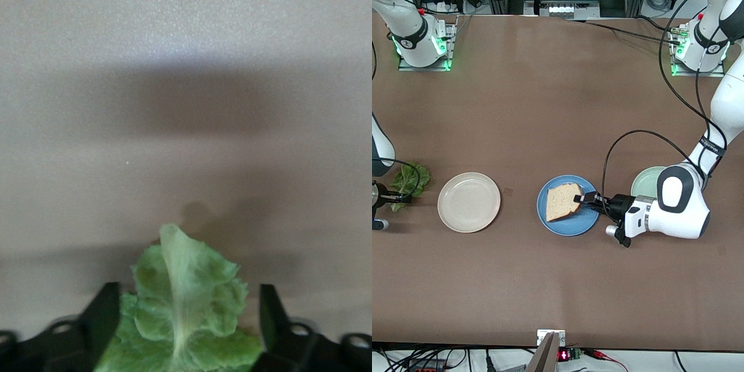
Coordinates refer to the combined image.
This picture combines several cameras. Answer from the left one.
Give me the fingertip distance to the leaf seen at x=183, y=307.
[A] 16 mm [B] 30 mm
A
